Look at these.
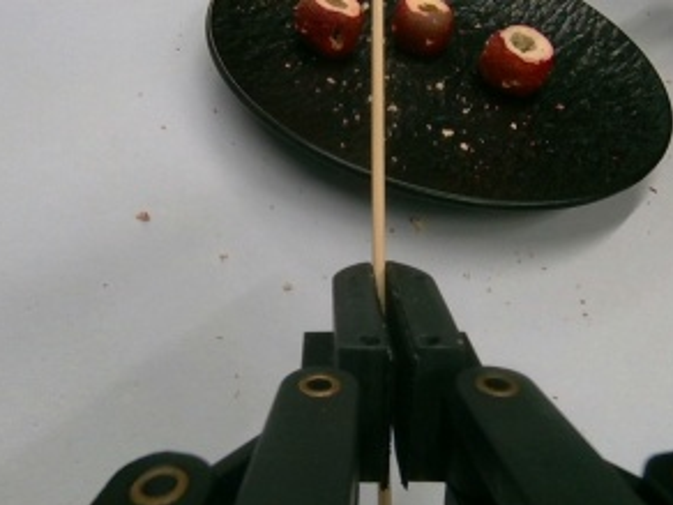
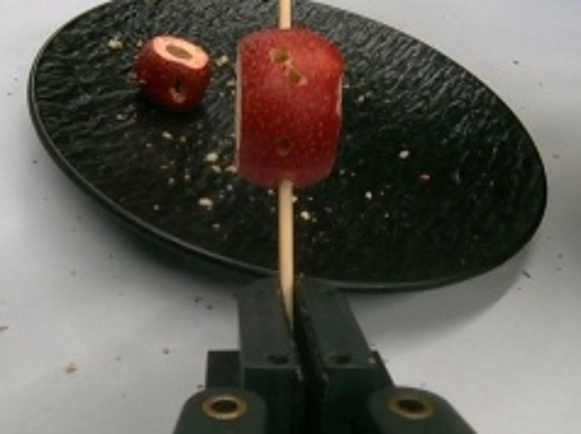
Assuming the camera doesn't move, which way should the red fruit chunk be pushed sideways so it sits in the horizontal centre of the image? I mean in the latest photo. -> right
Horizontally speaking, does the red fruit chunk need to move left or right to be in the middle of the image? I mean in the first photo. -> left
